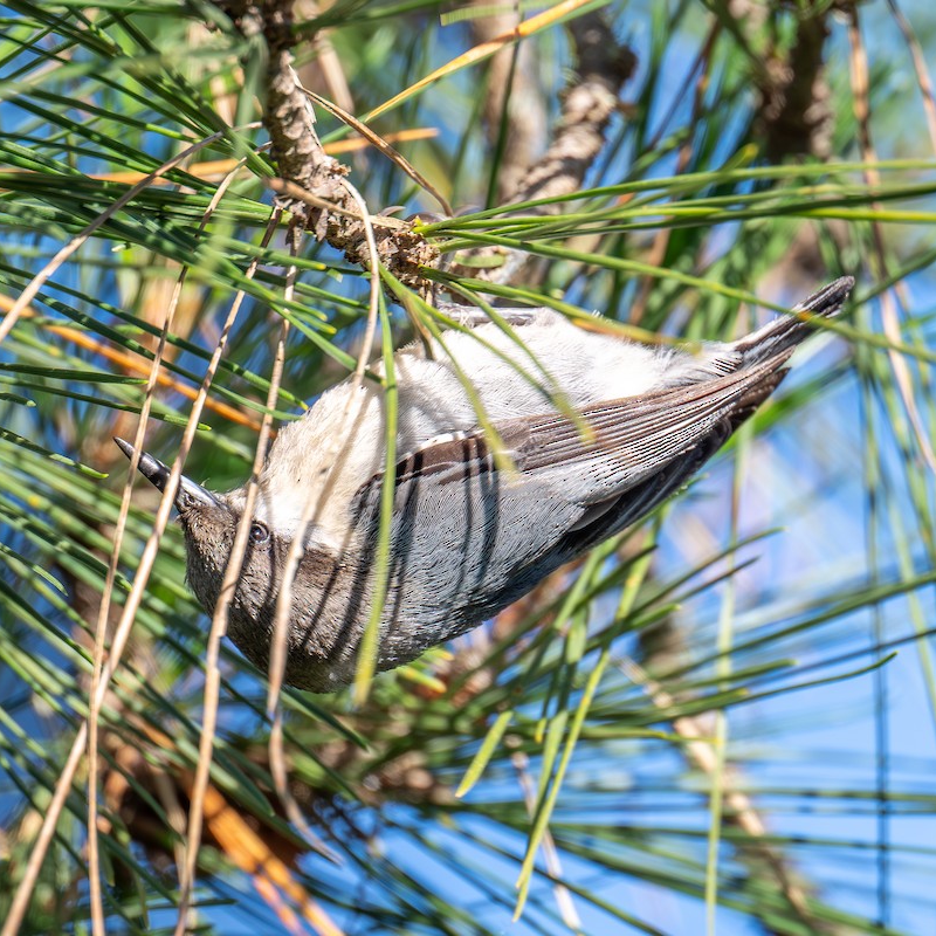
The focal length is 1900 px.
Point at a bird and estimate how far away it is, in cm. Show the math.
Pixel: (469, 479)
Endpoints: (200, 597), (852, 288)
Size in the image = √((852 − 200)² + (597 − 288)²) = 722 px
Real size ≈ 9.8 cm
Distance = focal length × real size ÷ size in the image = 1900 × 9.8 ÷ 722 = 25.8 cm
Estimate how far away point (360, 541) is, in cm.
25.4
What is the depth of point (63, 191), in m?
0.20
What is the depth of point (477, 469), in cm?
25.5
